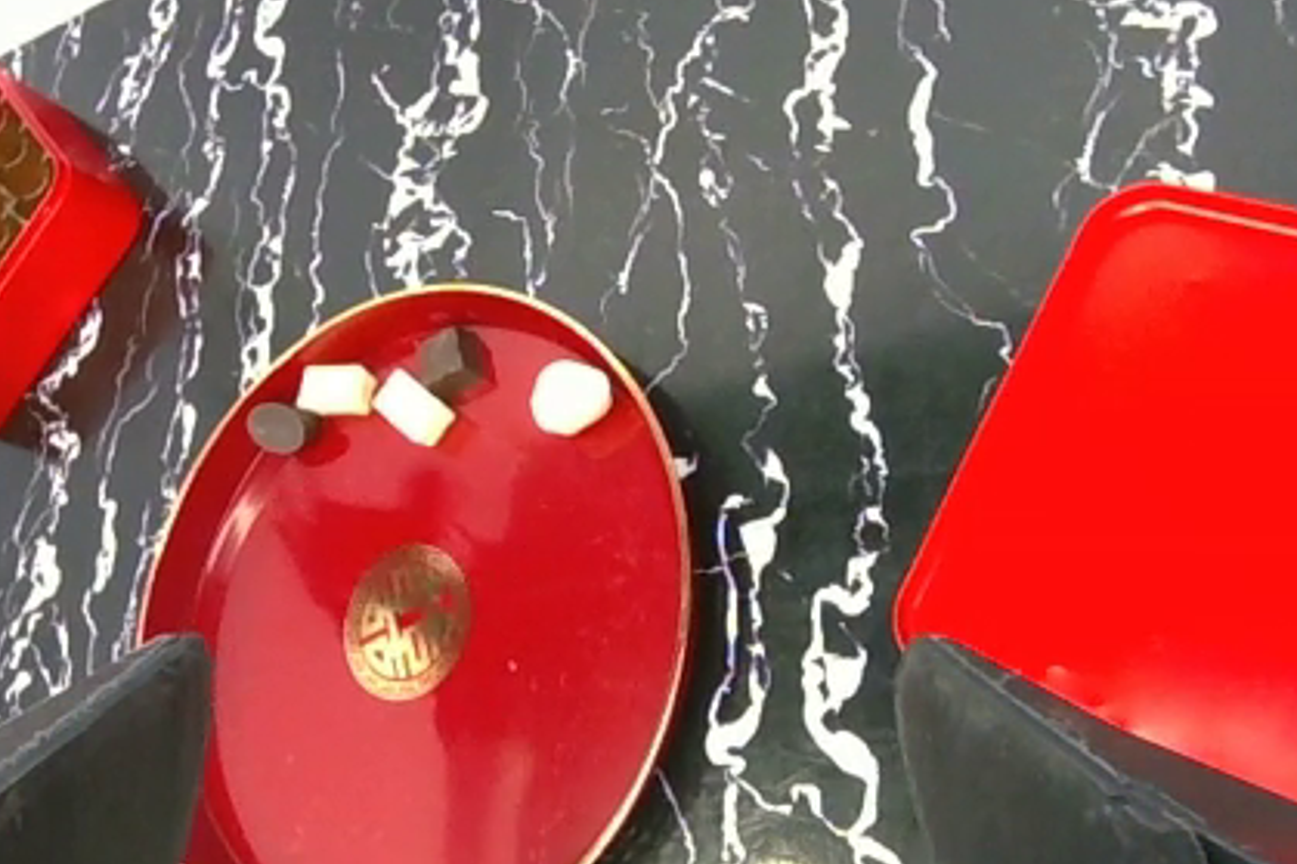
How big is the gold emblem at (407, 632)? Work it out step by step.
True span ≈ 6.9 cm
Edge pixels: (407, 546), (407, 698)
Span in the image = 698 − 546 = 152 px
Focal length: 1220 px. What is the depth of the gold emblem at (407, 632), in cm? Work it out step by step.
Depth = focal length × true span / span in the image = 1220 × 6.9 / 152 = 55.4 cm
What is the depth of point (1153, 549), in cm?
38.8
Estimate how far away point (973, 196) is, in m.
0.456
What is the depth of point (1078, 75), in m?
0.446
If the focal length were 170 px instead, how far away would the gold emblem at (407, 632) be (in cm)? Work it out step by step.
Depth = focal length × true span / span in the image = 170 × 6.9 / 152 = 7.7 cm
